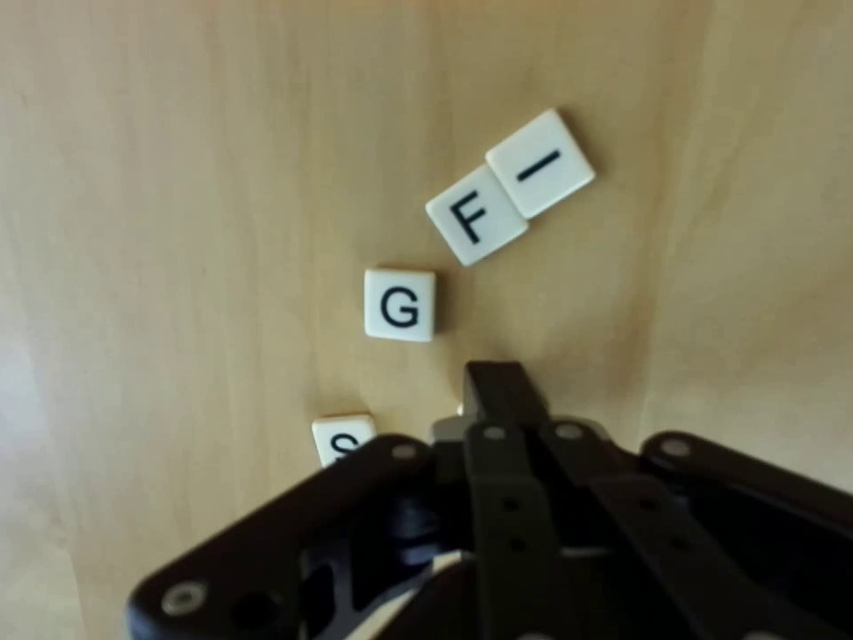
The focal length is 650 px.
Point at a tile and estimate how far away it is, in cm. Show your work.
Location: (537, 161)
Edge pixels: (505, 188), (575, 141)
Span in pixels = sqrt((575 - 505)^2 + (188 - 141)^2) = 84 px
Real span ≈ 1.8 cm
Depth = focal length * real span / span in pixels = 650 * 1.8 / 84 = 13.9 cm
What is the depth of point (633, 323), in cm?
16.0
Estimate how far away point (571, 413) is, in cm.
17.3
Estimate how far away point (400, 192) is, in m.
0.164
